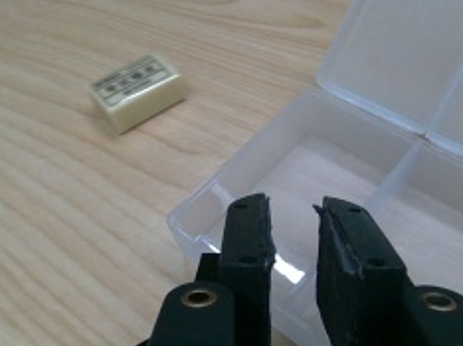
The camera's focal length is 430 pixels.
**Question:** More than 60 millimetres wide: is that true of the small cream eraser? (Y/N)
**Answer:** N

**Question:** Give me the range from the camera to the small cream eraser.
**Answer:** Around 168 millimetres

